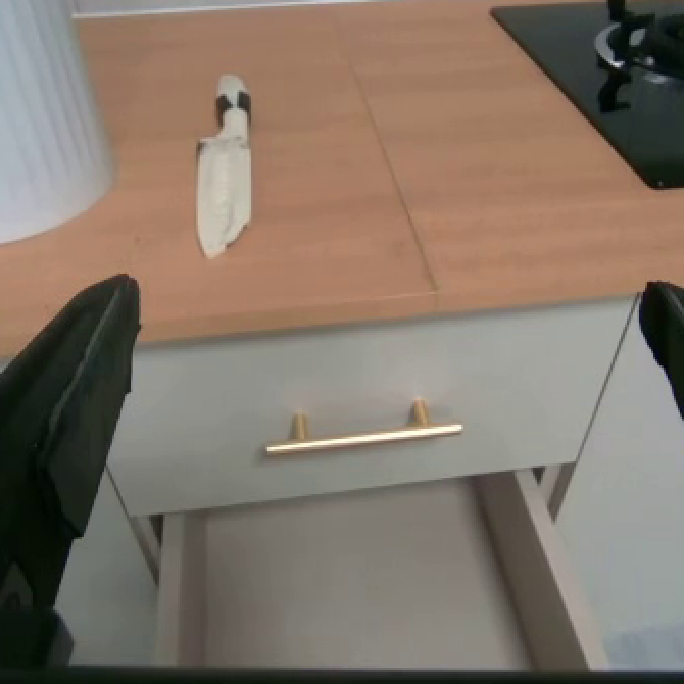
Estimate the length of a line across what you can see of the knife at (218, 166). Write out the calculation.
True span ≈ 3.6 cm
Endpoints: (197, 166), (252, 166)
Apparent span = 252 - 197 = 55 px
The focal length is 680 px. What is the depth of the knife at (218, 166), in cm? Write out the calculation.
Depth = focal length * true span / apparent span = 680 * 3.6 / 55 = 44.5 cm
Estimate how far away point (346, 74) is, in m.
0.575
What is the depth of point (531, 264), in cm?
37.4
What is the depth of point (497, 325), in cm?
39.3
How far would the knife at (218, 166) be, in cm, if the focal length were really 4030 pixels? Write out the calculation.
Depth = focal length * true span / apparent span = 4030 * 3.6 / 55 = 263.8 cm
